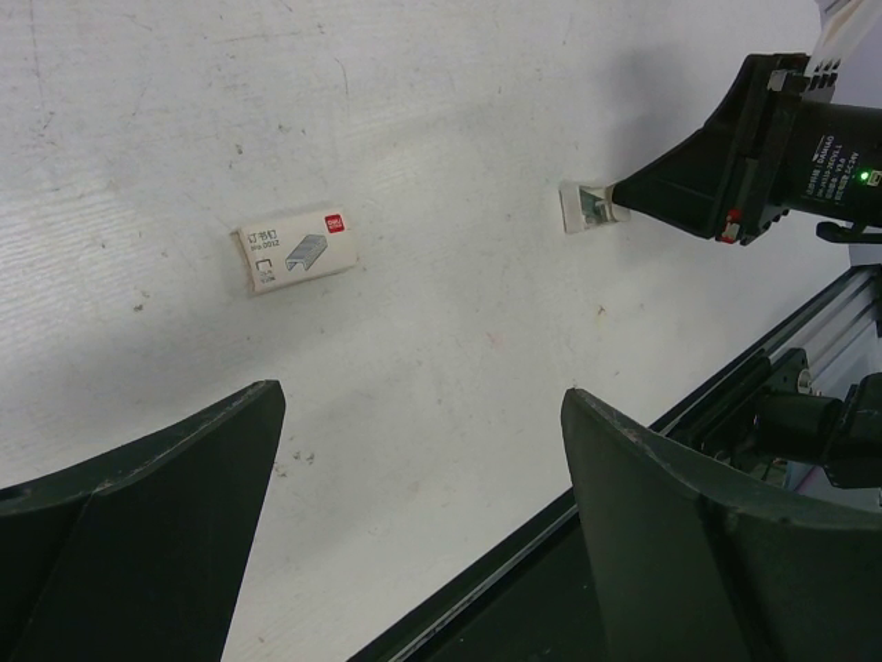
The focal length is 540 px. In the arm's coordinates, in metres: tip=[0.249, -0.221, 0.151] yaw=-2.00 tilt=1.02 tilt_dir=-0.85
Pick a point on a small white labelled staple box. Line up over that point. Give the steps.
Small white labelled staple box: pixel (305, 247)
Spot straight below the gripper: (274, 372)
Error right in the image ≈ 0.008 m
Error up in the image ≈ 0.059 m
Image right, in the arm's axes = (cos(yaw), sin(yaw)) = (cos(-2.00), sin(-2.00)) = (-0.416, -0.909)
Image up, in the arm's axes = (-sin(yaw), cos(yaw)) = (0.909, -0.416)
Move = error right * image right + error up * image up = 0.008 * (-0.416, -0.909) + 0.059 * (0.909, -0.416) = (0.050, -0.032) m
New position = tip + move = (0.249, -0.221) + (0.050, -0.032) = (0.299, -0.253) m
Length of the move = sqrt(0.050^2 + (-0.032)^2) = 0.059 m
Already lined up (within 0.02 m)? 0.059 >= 0.02, so no
